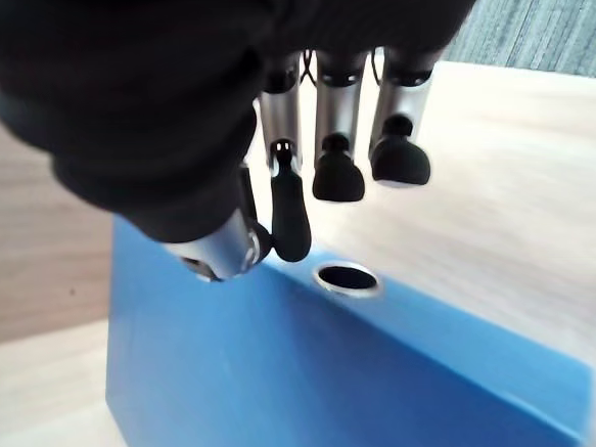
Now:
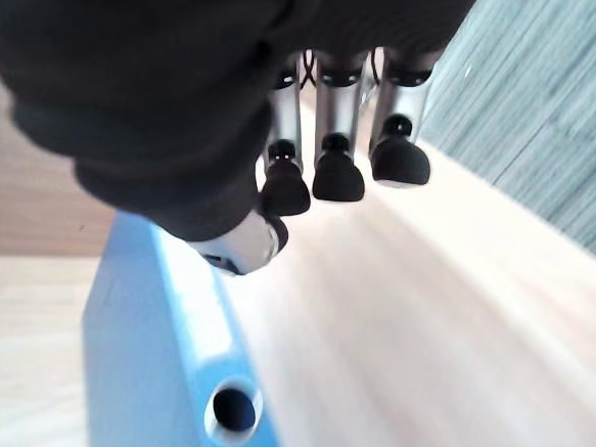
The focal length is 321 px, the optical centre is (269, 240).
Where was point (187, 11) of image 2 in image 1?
on the gripper
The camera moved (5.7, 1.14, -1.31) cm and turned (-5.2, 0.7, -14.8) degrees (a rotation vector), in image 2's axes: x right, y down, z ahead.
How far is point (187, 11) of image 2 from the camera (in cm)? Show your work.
Same point in image 1: it moves with the camera, so can't triangulate
Depth ≈ 4.3 cm
